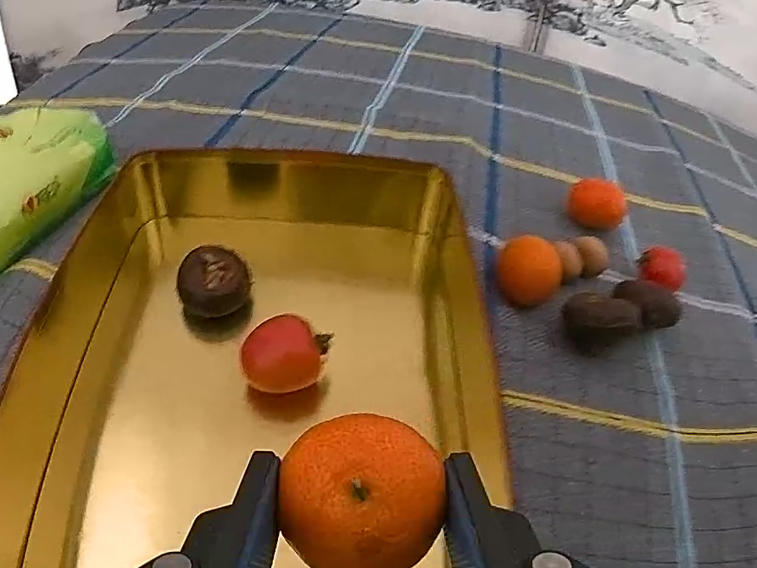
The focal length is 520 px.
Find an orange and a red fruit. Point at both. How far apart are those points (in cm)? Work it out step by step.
Orange: at (364, 483), depth ~ 10.1 cm
Red fruit: at (283, 353), depth ~ 20.6 cm
Difference in the image plane ~ 3.9 cm
Depth difference = 20.6 - 10.1 = 10.5 cm
Distance = sqrt(difference in the image plane**2 + depth difference**2) = sqrt(3.9**2 + 10.5**2) = 11.2 cm
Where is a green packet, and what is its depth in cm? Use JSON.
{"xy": [25, 169], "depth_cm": 24.6}
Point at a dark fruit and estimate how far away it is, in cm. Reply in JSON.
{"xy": [660, 307], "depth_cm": 24.9}
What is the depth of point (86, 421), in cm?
20.2
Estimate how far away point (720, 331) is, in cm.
27.7
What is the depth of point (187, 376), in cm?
22.5
